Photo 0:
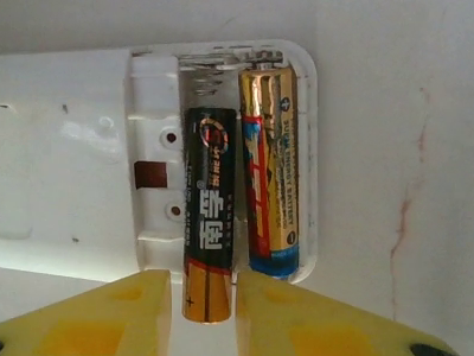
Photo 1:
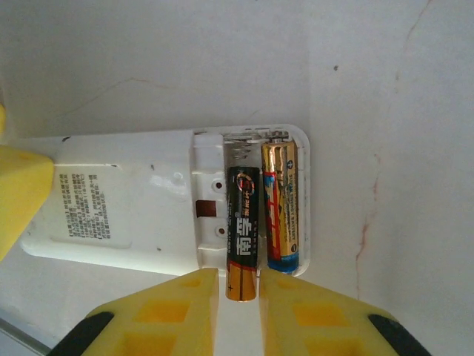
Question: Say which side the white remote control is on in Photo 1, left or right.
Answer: left

